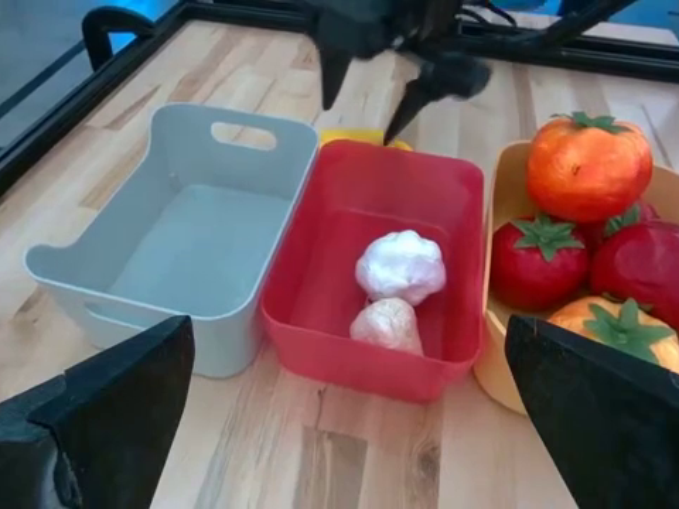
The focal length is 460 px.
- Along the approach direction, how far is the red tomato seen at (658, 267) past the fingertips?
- about 15.1 centimetres
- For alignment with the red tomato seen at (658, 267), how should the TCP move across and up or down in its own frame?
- 19.3 centimetres to the right / 3.9 centimetres down
